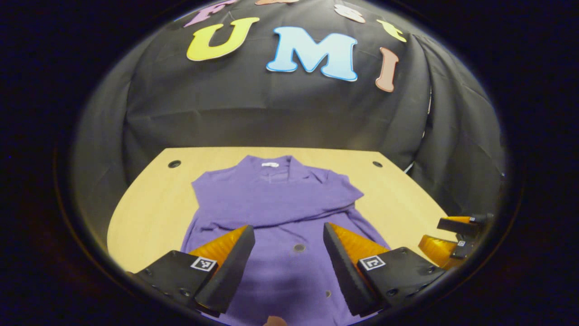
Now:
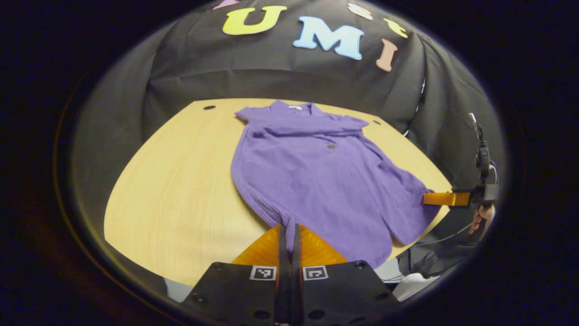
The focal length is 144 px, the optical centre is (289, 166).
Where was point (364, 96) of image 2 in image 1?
[361, 130]
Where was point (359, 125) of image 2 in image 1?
[350, 197]
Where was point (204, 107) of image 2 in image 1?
[169, 164]
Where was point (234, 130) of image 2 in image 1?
[185, 212]
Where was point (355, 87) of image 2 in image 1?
[349, 120]
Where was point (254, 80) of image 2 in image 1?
[223, 123]
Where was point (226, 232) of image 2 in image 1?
out of view
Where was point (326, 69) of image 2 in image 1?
[311, 101]
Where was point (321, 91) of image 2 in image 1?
[307, 131]
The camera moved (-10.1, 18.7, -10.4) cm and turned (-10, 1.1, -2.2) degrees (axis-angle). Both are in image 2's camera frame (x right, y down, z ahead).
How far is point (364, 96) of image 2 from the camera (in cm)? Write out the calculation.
Same point in image 1: (361, 130)
Lens distortion: too large to triangulate
Depth by eye: about 69.5 cm
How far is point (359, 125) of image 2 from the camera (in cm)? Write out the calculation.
Same point in image 1: (350, 197)
Lens distortion: too large to triangulate
Depth by eye: about 41.5 cm
